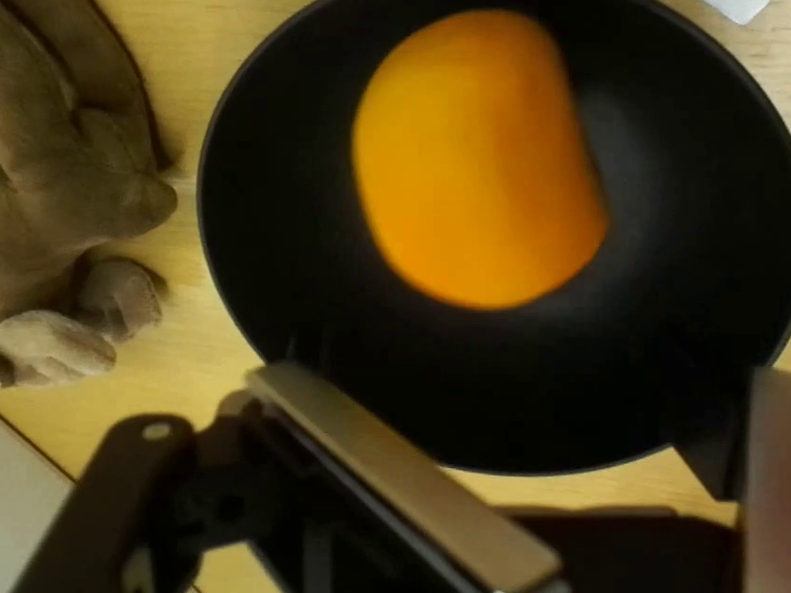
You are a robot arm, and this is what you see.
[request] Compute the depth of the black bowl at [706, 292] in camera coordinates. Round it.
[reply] approximately 0.21 m
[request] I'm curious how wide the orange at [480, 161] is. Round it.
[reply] approximately 0.06 m
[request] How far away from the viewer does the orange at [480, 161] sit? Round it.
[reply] approximately 0.16 m
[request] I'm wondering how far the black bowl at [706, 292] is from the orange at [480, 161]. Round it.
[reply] approximately 0.10 m
